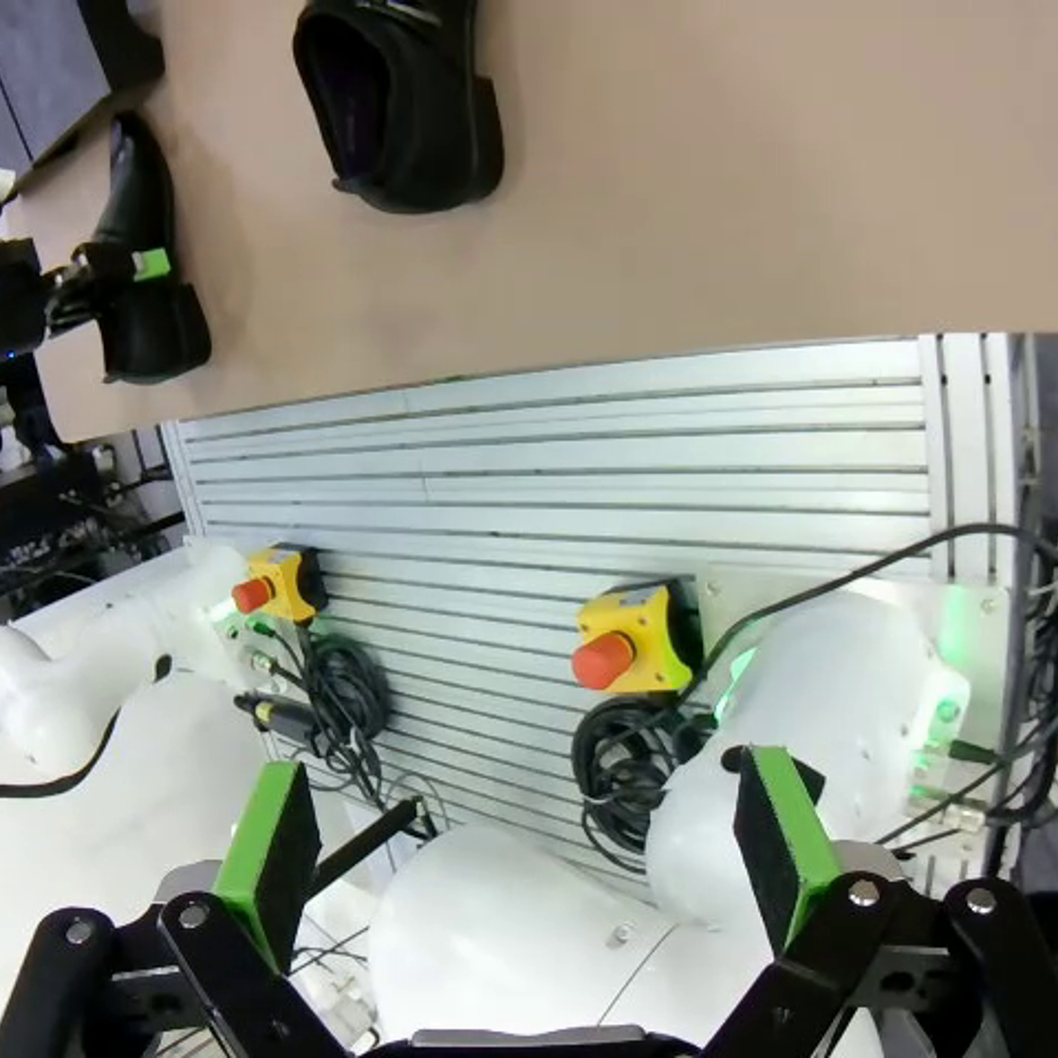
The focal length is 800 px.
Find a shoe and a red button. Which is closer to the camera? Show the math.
Shoe: pixel (408, 115), depth ≈ 37.9 cm
Red button: pixel (598, 662), depth ≈ 59.7 cm
Compare the depths: 37.9 < 59.7
Closer to the camera: shoe
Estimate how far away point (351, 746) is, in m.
1.016
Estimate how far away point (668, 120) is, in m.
0.373
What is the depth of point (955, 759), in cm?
50.4
